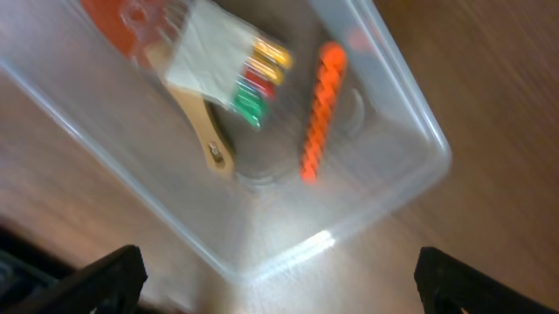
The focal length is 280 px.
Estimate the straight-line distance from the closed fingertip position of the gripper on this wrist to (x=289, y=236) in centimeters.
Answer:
24.5

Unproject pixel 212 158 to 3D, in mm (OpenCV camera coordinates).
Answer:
(-64, 2, 282)

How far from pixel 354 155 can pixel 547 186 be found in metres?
0.21

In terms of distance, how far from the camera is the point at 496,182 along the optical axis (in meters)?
0.30

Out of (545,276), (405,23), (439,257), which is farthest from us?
(545,276)

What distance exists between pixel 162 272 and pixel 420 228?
1.046 feet

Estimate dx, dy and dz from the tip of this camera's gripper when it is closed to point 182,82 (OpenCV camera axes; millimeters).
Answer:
(-70, -89, 113)

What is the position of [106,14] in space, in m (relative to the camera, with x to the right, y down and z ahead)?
(-0.143, -0.120, 0.237)

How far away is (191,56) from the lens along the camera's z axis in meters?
0.20

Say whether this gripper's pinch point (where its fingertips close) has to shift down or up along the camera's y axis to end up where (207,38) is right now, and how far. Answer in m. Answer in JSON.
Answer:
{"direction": "up", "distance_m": 0.121}

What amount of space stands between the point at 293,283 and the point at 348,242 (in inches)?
3.64

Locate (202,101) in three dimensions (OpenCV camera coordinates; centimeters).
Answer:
(-6.6, -4.8, 25.1)

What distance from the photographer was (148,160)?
0.977 feet

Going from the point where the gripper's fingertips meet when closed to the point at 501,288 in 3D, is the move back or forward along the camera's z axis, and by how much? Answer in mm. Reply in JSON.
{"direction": "back", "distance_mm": 30}

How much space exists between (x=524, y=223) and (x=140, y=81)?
1.439 ft

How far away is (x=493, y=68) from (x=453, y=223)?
0.17 m

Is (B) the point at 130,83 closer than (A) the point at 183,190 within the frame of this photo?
Yes

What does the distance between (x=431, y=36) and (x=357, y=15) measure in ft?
0.22

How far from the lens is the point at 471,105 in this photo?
0.27 meters

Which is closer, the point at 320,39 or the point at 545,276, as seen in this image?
the point at 320,39

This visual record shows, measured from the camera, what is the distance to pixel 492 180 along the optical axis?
0.30m

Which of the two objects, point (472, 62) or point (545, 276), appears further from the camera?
point (545, 276)

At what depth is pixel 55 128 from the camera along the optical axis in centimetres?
28.6

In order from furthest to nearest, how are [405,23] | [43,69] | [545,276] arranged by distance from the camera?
[545,276] → [43,69] → [405,23]

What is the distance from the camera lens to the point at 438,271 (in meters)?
0.08

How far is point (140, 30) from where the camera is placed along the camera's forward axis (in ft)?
0.78

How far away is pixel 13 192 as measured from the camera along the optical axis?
0.32m
